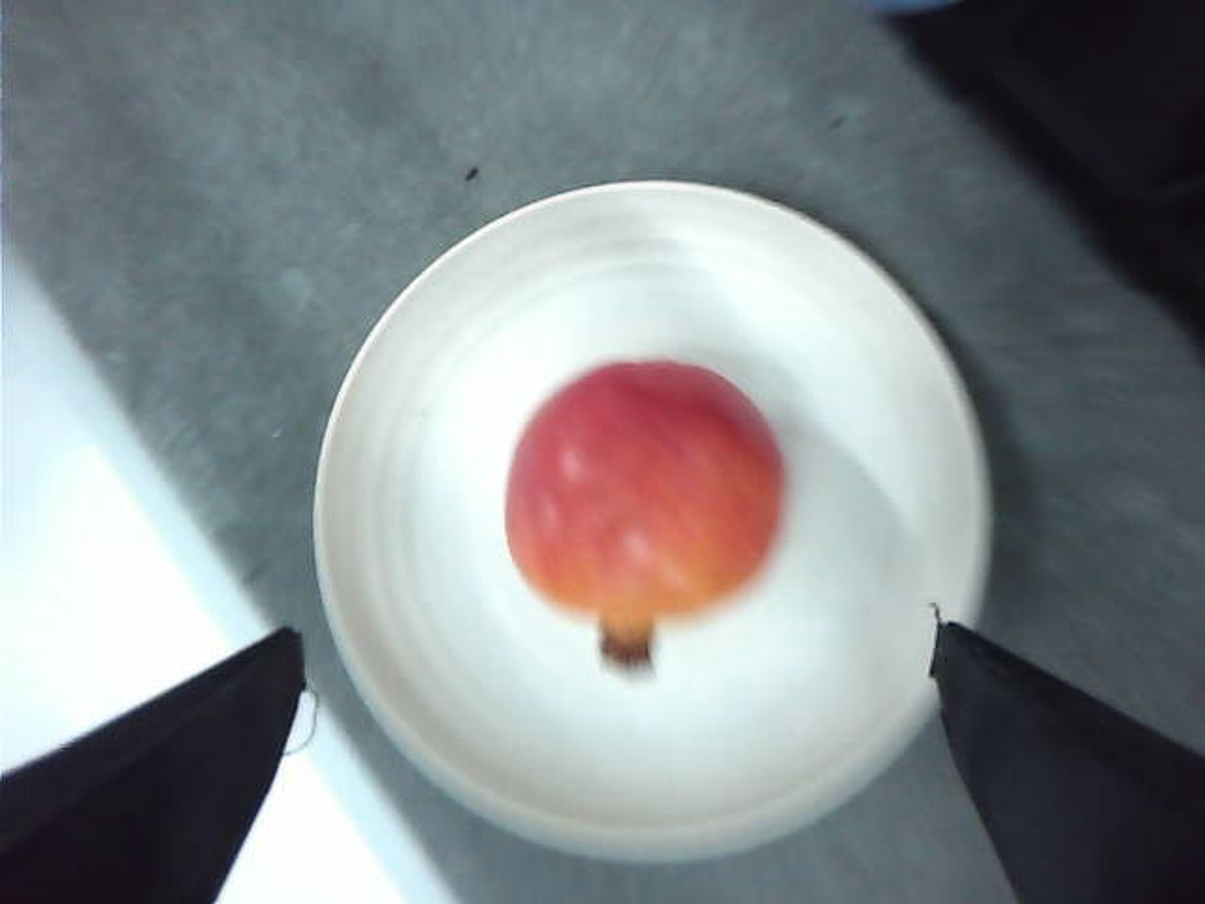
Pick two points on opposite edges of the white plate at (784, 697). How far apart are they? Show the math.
Physical span ~ 20.2 cm
Edge pixels: (315, 520), (989, 520)
Apparent span = 989 - 315 = 674 px
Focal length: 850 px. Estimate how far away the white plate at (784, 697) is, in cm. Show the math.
Depth = focal length * physical span / apparent span = 850 * 20.2 / 674 = 25.5 cm
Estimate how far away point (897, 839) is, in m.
0.263
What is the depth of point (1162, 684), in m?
0.253
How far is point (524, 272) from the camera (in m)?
0.273
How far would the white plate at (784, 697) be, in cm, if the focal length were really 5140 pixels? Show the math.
Depth = focal length * physical span / apparent span = 5140 * 20.2 / 674 = 154.0 cm
